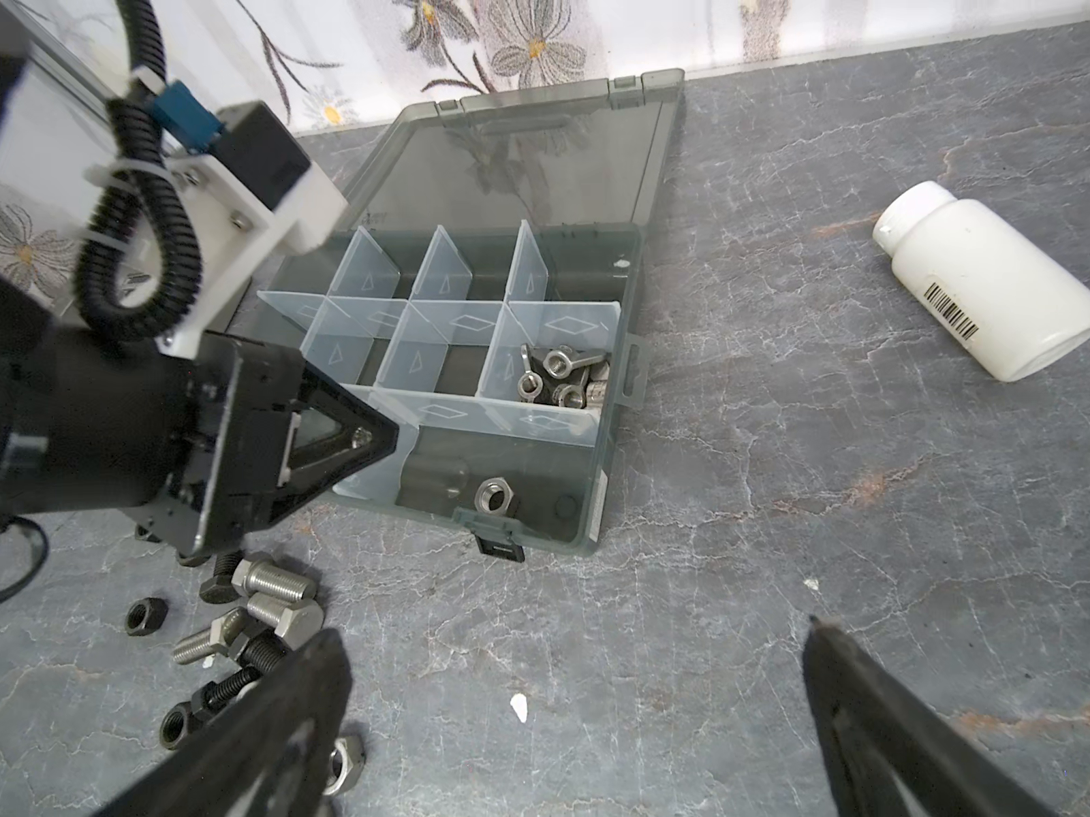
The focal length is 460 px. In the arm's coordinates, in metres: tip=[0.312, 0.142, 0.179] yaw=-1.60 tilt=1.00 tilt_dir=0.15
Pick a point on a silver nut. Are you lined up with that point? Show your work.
Silver nut: pixel (351, 770)
Where the gripper would land if lowered vertically: (660, 670)
Error right in the picture ≈ -0.165 m
Error up in the picture ≈ -0.044 m
Picture right, in the arm's axes = (cos(yaw), sin(yaw)) = (cos(-1.60), sin(-1.60)) = (-0.029, -1.000)
Picture up, in the arm's axes = (-sin(yaw), cos(yaw)) = (1.000, -0.029)
Move = error right × picture right + error up × picture up = -0.165 × (-0.029, -1.000) + (-0.044) × (1.000, -0.029) = (-0.039, 0.166) m
Target = tip + move = (0.312, 0.142) + (-0.039, 0.166) = (0.273, 0.308) m
Length of the move = √((-0.039)² + 0.166²) = 0.171 m
Lined up (within 0.02 m)? 0.171 ≥ 0.02, so no
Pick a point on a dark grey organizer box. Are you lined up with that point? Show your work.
Dark grey organizer box: pixel (478, 257)
Where the gripper would land if lowered vertically: (660, 670)
Error right in the picture ≈ -0.113 m
Error up in the picture ≈ 0.262 m
Picture right, in the arm's axes = (cos(yaw), sin(yaw)) = (cos(-1.60), sin(-1.60)) = (-0.029, -1.000)
Picture up, in the arm's axes = (-sin(yaw), cos(yaw)) = (1.000, -0.029)
Move = error right × picture right + error up × picture up = -0.113 × (-0.029, -1.000) + 0.262 × (1.000, -0.029) = (0.265, 0.105) m
Target = tip + move = (0.312, 0.142) + (0.265, 0.105) = (0.577, 0.247) m
Length of the move = √(0.265² + 0.105²) = 0.285 m
Lined up (within 0.02 m)? 0.285 ≥ 0.02, so no
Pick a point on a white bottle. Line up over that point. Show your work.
White bottle: pixel (1005, 299)
Where the gripper would land if lowered vertically: (660, 670)
Error right in the picture ≈ 0.184 m
Error up in the picture ≈ 0.147 m
Picture right, in the arm's axes = (cos(yaw), sin(yaw)) = (cos(-1.60), sin(-1.60)) = (-0.029, -1.000)
Picture up, in the arm's axes = (-sin(yaw), cos(yaw)) = (1.000, -0.029)
Move = error right × picture right + error up × picture up = 0.184 × (-0.029, -1.000) + 0.147 × (1.000, -0.029) = (0.142, -0.188) m
Target = tip + move = (0.312, 0.142) + (0.142, -0.188) = (0.454, -0.046) m
Length of the move = √(0.142² + (-0.188)²) = 0.236 m
Lined up before moving (within 0.02 m)? 0.236 ≥ 0.02, so no
